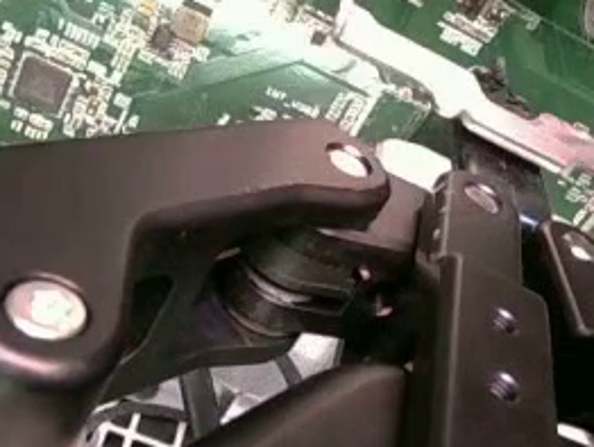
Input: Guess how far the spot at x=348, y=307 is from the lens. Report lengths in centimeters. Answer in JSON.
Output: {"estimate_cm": 11.8}
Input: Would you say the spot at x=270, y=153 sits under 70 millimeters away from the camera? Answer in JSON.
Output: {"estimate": false}
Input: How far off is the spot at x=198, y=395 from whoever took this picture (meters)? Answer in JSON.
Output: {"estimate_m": 0.184}
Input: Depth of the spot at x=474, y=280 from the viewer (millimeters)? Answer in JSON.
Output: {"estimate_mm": 101}
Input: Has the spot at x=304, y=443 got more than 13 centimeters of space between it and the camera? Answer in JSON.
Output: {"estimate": false}
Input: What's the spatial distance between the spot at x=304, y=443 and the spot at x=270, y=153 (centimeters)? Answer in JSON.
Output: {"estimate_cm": 4.3}
